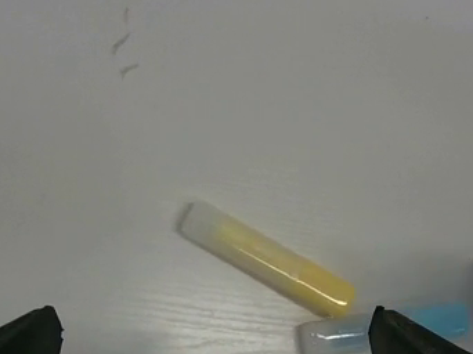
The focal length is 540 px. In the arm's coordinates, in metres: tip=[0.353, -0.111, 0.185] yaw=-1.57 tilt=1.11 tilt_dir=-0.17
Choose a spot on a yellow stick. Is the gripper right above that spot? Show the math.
Yellow stick: pixel (267, 256)
Where the gripper would land: (128, 349)
Offset right in the image ≈ 0.080 m
Offset up in the image ≈ 0.056 m
Image right, in the arm's axes = (cos(yaw), sin(yaw)) = (cos(-1.57), sin(-1.57)) = (0.001, -1.000)
Image up, in the arm's axes = (-sin(yaw), cos(yaw)) = (1.000, 0.001)
Move = offset right × image right + offset up × image up = 0.080 × (0.001, -1.000) + 0.056 × (1.000, 0.001) = (0.056, -0.080) m
Goal = tip + move = (0.353, -0.111) + (0.056, -0.080) = (0.409, -0.191) m
Distance to move = √(0.056² + (-0.080)²) = 0.098 m
Lined up (within 0.02 m)? 0.098 ≥ 0.02, so no
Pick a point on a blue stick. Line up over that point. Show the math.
Blue stick: pixel (342, 336)
Where the gripper would land: (128, 349)
Offset right in the image ≈ 0.133 m
Offset up in the image ≈ 0.008 m
Image right, in the arm's axes = (cos(yaw), sin(yaw)) = (cos(-1.57), sin(-1.57)) = (0.001, -1.000)
Image up, in the arm's axes = (-sin(yaw), cos(yaw)) = (1.000, 0.001)
Move = offset right × image right + offset up × image up = 0.133 × (0.001, -1.000) + 0.008 × (1.000, 0.001) = (0.008, -0.133) m
Goal = tip + move = (0.353, -0.111) + (0.008, -0.133) = (0.361, -0.244) m
Distance to move = √(0.008² + (-0.133)²) = 0.133 m
Lined up already (within 0.02 m)? 0.133 ≥ 0.02, so no
